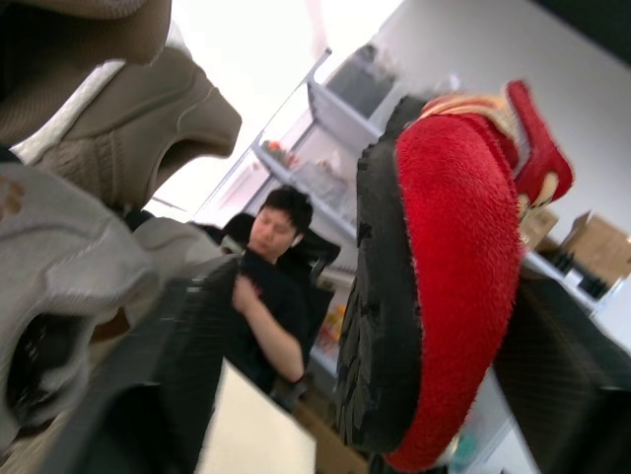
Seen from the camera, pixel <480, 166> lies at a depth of 7.0 cm.
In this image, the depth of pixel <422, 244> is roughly 6.6 cm.
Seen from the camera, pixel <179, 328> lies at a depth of 6.6 cm.
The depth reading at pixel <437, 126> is 7.6 cm.
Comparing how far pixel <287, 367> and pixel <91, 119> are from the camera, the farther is pixel <287, 367>.
